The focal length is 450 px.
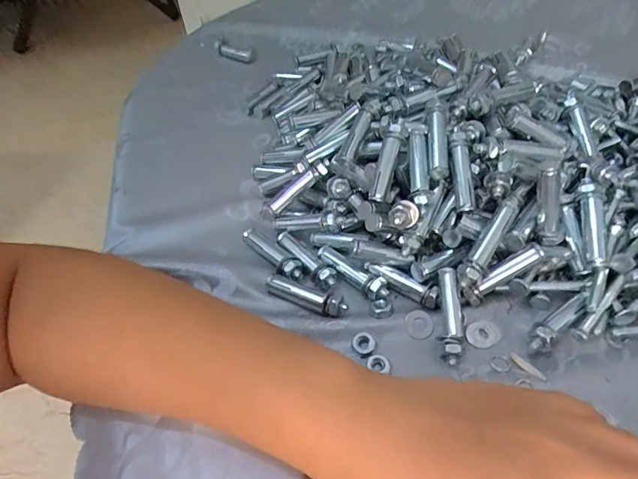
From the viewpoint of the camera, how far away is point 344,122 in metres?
0.32

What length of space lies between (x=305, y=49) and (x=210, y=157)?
0.20 meters

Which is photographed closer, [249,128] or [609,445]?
[609,445]

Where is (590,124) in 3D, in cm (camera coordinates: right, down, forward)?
(18.7, -8.0, 31.0)

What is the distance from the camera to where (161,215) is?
1.107 feet

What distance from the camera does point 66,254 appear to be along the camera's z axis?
26.6cm

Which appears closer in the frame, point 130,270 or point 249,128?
point 130,270

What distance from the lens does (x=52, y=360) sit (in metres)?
0.22

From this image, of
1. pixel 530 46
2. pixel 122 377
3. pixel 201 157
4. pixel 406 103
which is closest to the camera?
pixel 122 377

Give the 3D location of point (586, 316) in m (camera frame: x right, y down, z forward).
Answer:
(0.152, 0.044, 0.255)

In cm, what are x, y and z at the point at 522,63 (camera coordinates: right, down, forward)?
(19.8, -17.2, 43.8)

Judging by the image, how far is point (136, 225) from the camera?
1.101 ft

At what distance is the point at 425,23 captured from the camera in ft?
1.69

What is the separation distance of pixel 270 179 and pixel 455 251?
15.1 centimetres

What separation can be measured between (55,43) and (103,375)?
267.9 cm

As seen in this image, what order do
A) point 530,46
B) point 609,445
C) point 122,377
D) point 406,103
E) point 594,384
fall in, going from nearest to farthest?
point 609,445 < point 122,377 < point 594,384 < point 406,103 < point 530,46

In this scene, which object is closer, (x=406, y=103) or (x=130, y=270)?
(x=130, y=270)

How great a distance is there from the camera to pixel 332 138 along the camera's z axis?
324mm

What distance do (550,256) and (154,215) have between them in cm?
27.3

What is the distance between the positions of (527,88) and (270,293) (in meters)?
0.22

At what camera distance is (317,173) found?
314 millimetres

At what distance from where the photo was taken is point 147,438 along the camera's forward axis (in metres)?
0.23

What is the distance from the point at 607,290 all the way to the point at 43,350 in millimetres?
303
